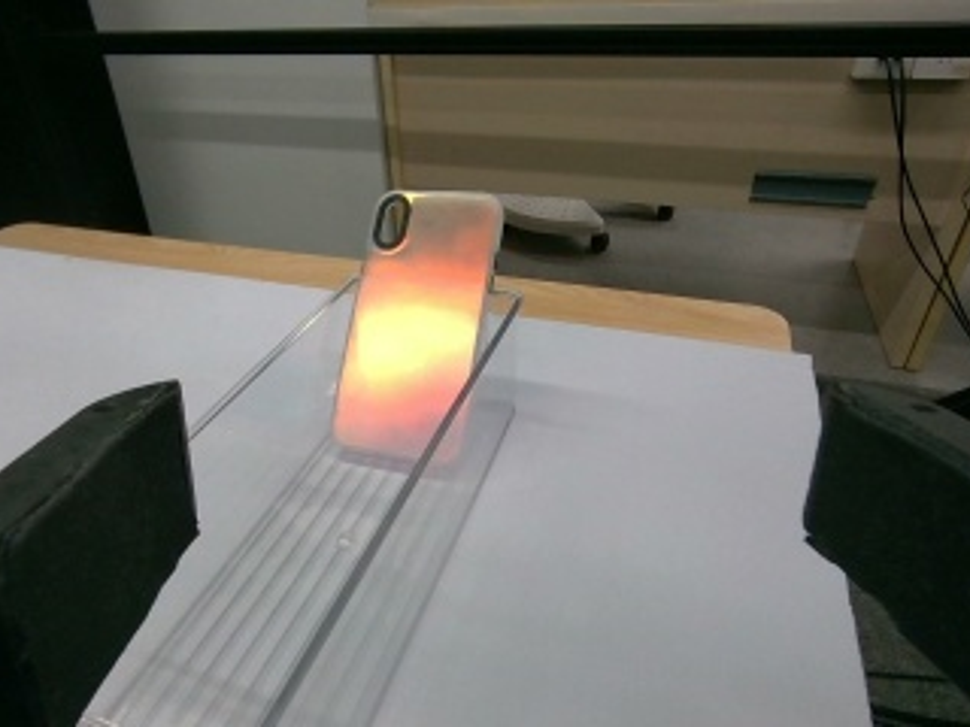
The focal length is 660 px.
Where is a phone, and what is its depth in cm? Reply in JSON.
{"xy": [438, 228], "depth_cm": 35.4}
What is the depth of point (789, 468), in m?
0.328
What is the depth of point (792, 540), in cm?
29.0
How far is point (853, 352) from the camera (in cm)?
147.9
